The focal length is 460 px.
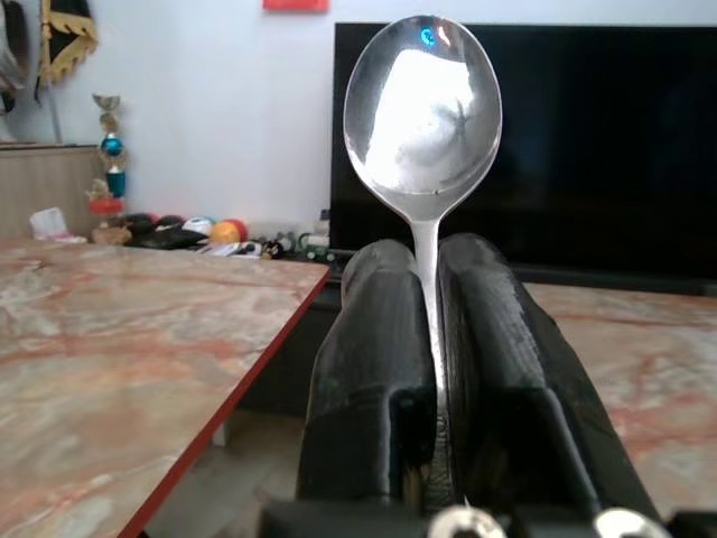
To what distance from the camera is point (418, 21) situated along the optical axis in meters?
0.12

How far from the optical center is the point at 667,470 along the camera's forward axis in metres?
0.40

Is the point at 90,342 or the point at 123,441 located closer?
the point at 123,441

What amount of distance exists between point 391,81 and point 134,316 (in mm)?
626

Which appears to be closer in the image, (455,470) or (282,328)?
(455,470)

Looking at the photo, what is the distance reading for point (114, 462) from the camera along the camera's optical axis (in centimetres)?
36.8

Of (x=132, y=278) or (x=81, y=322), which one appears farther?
(x=132, y=278)

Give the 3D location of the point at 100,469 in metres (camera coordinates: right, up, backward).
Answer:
(-0.205, -0.162, -0.360)

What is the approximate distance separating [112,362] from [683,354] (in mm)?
736

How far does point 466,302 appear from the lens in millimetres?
72

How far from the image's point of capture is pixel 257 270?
87.8 centimetres

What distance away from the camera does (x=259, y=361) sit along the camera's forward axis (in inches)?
21.36

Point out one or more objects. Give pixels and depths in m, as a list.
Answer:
- bowl (425,103): 0.112 m

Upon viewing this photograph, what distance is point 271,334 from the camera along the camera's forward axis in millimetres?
610

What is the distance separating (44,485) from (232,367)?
8.17 inches

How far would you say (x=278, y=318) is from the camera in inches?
26.04

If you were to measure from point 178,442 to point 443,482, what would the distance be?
382mm

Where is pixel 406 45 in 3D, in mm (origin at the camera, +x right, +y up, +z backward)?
(12, 56, -115)
